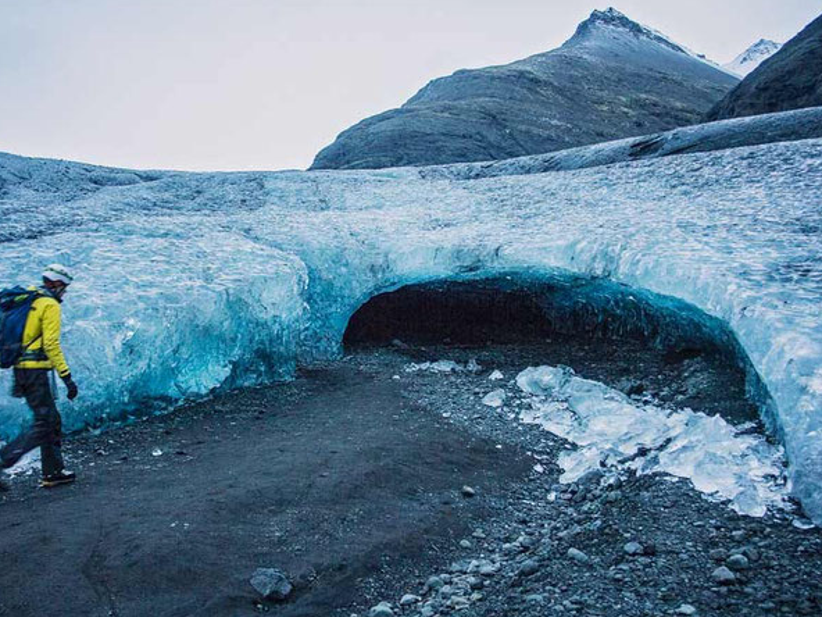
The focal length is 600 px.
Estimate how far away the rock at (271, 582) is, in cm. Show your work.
Opposite edges: (249, 583), (292, 583)
Actual span ≈ 25.0 cm
Apparent span = 292 - 249 = 43 px
Depth = focal length · actual span / apparent span = 600 · 25.0 / 43 = 348.8 cm
